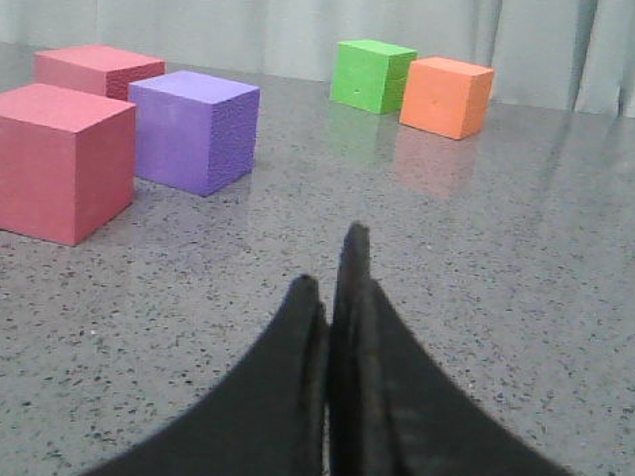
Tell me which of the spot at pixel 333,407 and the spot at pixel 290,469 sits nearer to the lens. spot at pixel 290,469
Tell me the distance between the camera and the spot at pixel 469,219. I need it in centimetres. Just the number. 43.0
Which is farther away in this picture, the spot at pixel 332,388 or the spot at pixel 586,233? spot at pixel 586,233
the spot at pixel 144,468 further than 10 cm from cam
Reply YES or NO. NO
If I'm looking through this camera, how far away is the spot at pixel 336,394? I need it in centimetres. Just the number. 10.6
